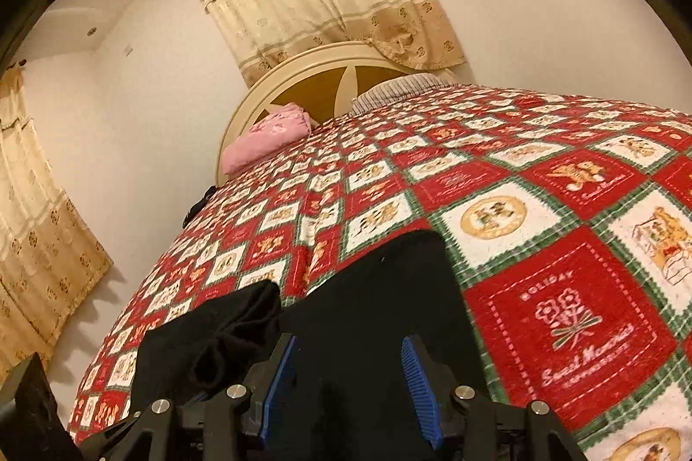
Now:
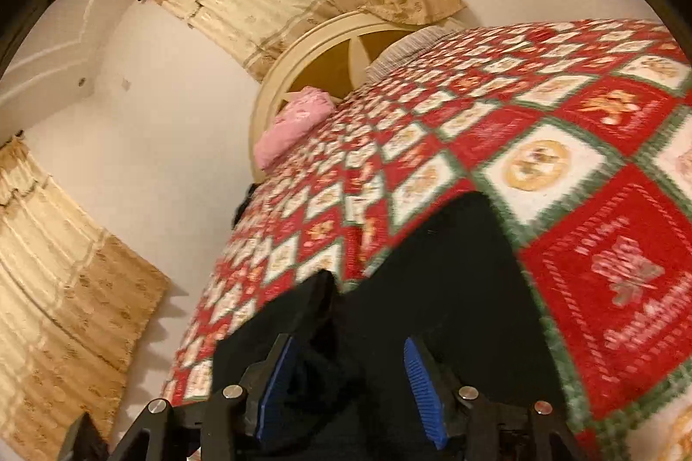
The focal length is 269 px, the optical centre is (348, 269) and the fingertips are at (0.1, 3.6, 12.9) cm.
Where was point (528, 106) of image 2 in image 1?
[498, 164]
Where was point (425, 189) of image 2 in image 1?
[382, 224]
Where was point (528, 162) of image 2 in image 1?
[488, 213]
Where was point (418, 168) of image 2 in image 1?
[378, 203]
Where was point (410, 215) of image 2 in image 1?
[362, 245]
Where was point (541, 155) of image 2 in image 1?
[501, 209]
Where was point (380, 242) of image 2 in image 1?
[327, 265]
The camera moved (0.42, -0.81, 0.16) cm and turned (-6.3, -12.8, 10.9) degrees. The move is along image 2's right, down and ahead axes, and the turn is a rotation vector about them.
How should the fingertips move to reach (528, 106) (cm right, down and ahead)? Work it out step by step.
Match in image 1: (498, 164)
Lens distortion: too large to triangulate
Depth by eye: about 17.7 cm
Right of the camera: about 17.2 cm
Down from the camera: about -15.6 cm
Offset = (right, down, depth) - fingertips = (17.2, -15.6, 17.7) - (0.1, 3.6, 12.9) = (17.1, -19.2, 4.8) cm
If I closed now, would that point be between the fingertips? no
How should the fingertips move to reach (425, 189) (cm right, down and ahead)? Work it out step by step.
Match in image 1: (382, 224)
Lens distortion: too large to triangulate
Depth by eye: about 24.2 cm
Right of the camera: about 7.4 cm
Down from the camera: about -7.6 cm
Offset = (right, down, depth) - fingertips = (7.4, -7.6, 24.2) - (0.1, 3.6, 12.9) = (7.3, -11.2, 11.3) cm
If I closed now, would that point be between the fingertips? no
